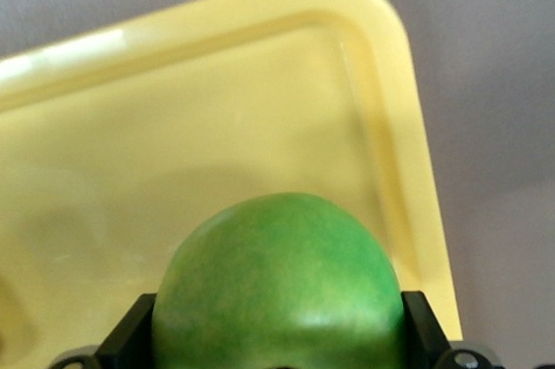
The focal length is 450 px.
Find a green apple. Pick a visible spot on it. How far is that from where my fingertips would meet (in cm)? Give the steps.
Where the fingertips would meet: at (282, 305), depth ≈ 16.4 cm
Green apple: at (277, 308), depth ≈ 12.0 cm
Ahead = object depth − fingertip depth = 12.0 − 16.4 = -4.4 cm
Right of the fingertips ≈ 0.2 cm
Down from the fingertips ≈ -1.5 cm
Total distance = √(ahead² + right² + down²) = √((-4.4)² + 0.2² + (-1.5)²) = 4.7 cm
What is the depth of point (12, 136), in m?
0.216
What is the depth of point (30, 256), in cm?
24.4
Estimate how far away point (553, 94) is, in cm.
21.1
